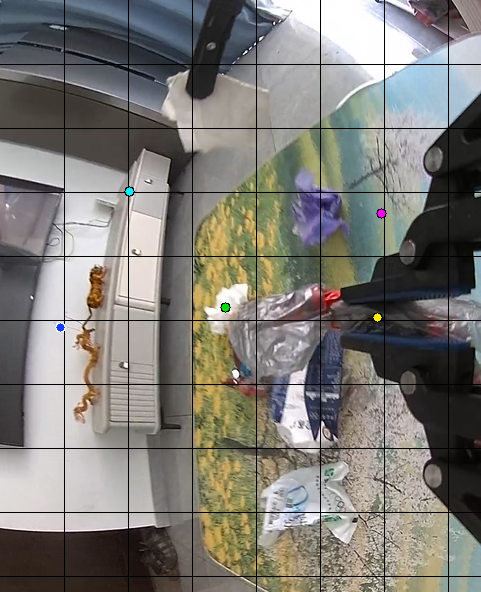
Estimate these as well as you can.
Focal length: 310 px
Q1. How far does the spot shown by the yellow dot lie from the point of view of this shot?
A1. about 10.8cm

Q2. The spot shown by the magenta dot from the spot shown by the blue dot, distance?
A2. about 170.8cm

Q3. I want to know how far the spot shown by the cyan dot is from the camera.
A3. about 179.8cm

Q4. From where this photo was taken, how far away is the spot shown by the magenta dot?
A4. about 25.2cm

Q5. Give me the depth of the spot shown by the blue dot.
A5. about 149.1cm

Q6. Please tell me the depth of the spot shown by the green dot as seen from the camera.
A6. about 39.1cm

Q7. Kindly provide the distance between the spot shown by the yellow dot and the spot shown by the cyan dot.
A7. about 198.4cm

